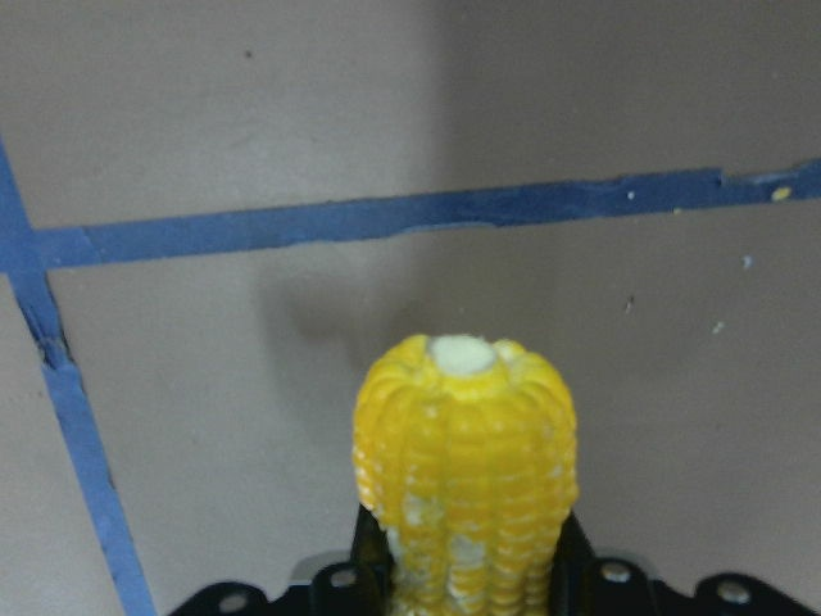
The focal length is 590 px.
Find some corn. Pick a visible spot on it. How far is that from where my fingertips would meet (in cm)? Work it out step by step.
Where the fingertips would meet: pixel (460, 523), depth ≈ 16.0 cm
Corn: pixel (466, 420), depth ≈ 11.3 cm
Ahead = object depth − fingertip depth = 11.3 − 16.0 = -4.7 cm
Right of the fingertips ≈ -0.2 cm
Down from the fingertips ≈ -3.6 cm
Total distance = √(ahead² + right² + down²) = √((-4.7)² + (-0.2)² + (-3.6)²) = 5.9 cm
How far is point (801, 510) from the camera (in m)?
0.188
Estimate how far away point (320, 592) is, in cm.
10.5
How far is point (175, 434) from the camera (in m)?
0.170
